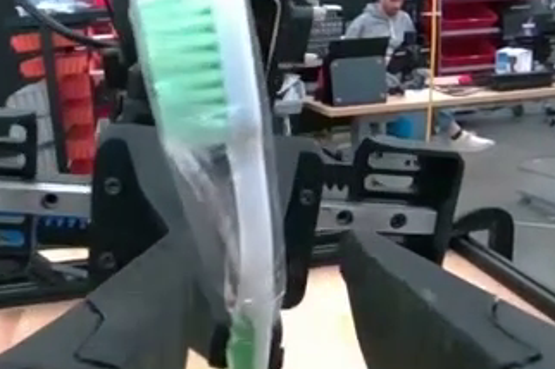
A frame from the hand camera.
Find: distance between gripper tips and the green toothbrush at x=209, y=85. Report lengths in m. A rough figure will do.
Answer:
I estimate 0.04m.
